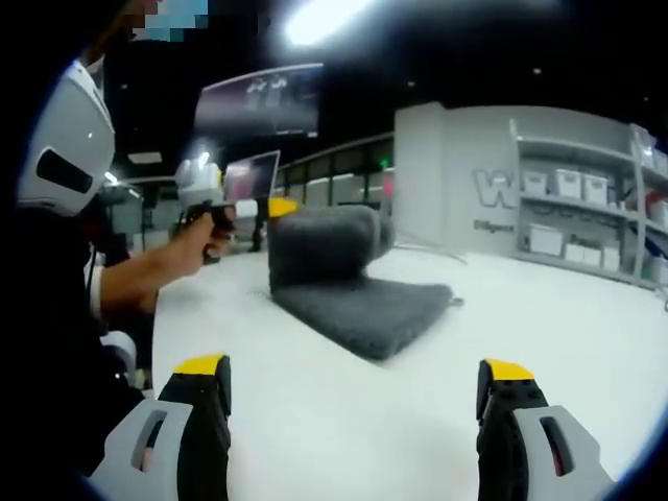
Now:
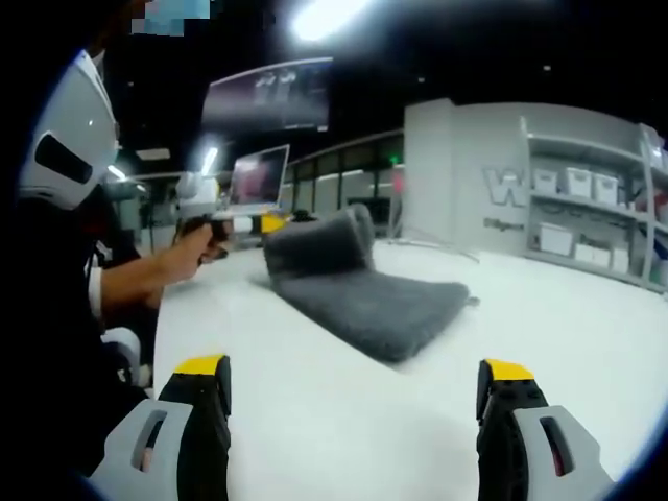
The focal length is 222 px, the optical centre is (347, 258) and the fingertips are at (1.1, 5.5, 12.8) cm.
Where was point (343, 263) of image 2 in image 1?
[335, 264]
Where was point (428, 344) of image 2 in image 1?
[410, 343]
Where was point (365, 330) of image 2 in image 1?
[351, 330]
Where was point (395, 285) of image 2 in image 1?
[380, 287]
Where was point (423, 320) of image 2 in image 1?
[405, 320]
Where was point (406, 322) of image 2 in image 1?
[389, 322]
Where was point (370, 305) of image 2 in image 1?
[356, 306]
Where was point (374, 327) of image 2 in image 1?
[359, 326]
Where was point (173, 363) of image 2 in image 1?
[173, 364]
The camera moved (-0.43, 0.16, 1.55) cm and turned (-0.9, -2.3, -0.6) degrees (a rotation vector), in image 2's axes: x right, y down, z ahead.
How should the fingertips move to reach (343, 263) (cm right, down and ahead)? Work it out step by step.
Match in image 1: (335, 264)
Lens distortion: small
Without the rotation = (335, 264) rotated by (0.9, 2.3, 0.6) degrees = (344, 260)
Shift in y = 260 - 263 = -3 px, too small to triangulate
Depth by eye ~ 36.5 cm
Right of the camera = (x - centre x) * depth / focal length = (343 - 347) * 36.5 / 222 = -0.7 cm
Down from the camera = (y - centre y) * depth / focal length = (263 - 258) * 36.5 / 222 = 0.8 cm
From the fingertips = (right, down, depth) - fingertips = (-0.7, 0.8, 36.5) - (1.1, 5.5, 12.8) = (-1.8, -4.7, 23.7) cm
Between the fingers? no
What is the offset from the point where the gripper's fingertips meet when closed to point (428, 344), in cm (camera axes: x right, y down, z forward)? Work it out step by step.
Match in image 1: (410, 343)
Lens distortion: small
Without the rotation = (410, 343) rotated by (0.9, 2.3, 0.6) degrees = (418, 341)
Shift in x = 418 - 428 = -10 px
Pixels from centre = 418 - 347 = 71 px
Depth = (focal length * move right - pixels from centre * move ahead) / shift = (222 * (-0.43) - 71 * 1.55) / (-10) = (-95.46 - 110.05) / (-10) = -205.51 / (-10) = 20.6 cm
Right of the camera ~ 8.4 cm
Down from the camera ~ 9.0 cm
From the fingertips = (right, down, depth) - fingertips = (8.4, 9.0, 20.6) - (1.1, 5.5, 12.8) = (7.3, 3.5, 7.8) cm
Between the fingers? no
